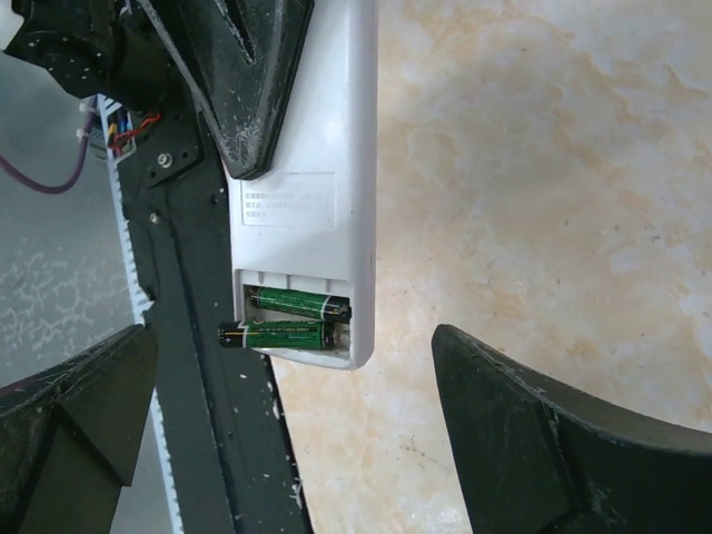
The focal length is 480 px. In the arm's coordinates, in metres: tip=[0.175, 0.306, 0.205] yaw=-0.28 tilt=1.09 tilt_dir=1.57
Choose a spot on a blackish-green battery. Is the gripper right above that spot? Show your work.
Blackish-green battery: pixel (308, 305)
Spot straight below the gripper: (317, 337)
Gap right in the picture ~ -0.002 m
Gap up in the picture ~ 0.011 m
Picture right, in the arm's axes = (cos(yaw), sin(yaw)) = (cos(-0.28), sin(-0.28)) = (0.961, -0.276)
Picture up, in the arm's axes = (-sin(yaw), cos(yaw)) = (0.276, 0.961)
Move = gap right * picture right + gap up * picture up = -0.002 * (0.961, -0.276) + 0.011 * (0.276, 0.961) = (0.001, 0.011) m
Goal = tip + move = (0.175, 0.306) + (0.001, 0.011) = (0.176, 0.317) m
Distance to move = sqrt(0.001**2 + 0.011**2) = 0.011 m
Lined up (within 0.02 m)? 0.011 < 0.02, so yes
